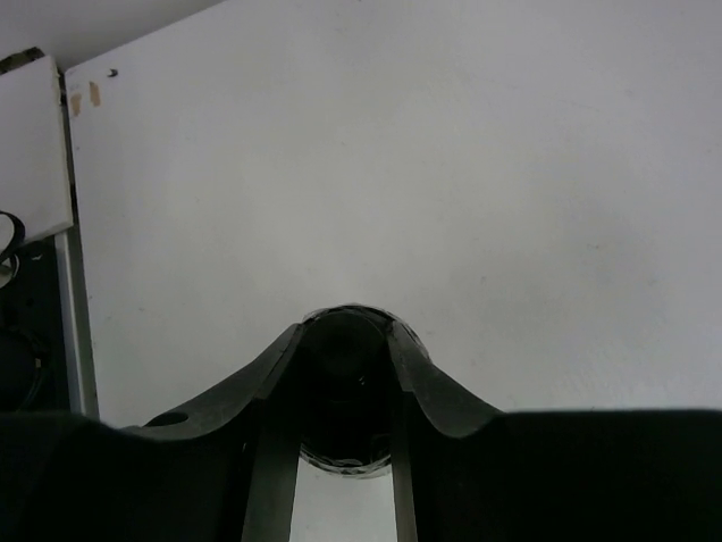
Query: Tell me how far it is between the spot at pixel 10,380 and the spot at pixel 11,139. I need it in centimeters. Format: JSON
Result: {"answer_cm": 22.1}
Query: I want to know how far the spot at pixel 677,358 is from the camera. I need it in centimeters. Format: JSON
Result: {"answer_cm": 23.2}
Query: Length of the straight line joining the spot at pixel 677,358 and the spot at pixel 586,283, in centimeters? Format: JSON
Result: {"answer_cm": 5.8}
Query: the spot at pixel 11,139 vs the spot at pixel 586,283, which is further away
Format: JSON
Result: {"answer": "spot at pixel 11,139"}
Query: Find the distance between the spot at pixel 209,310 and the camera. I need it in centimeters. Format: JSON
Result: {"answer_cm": 29.2}
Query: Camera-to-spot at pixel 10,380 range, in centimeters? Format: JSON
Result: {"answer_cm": 26.3}
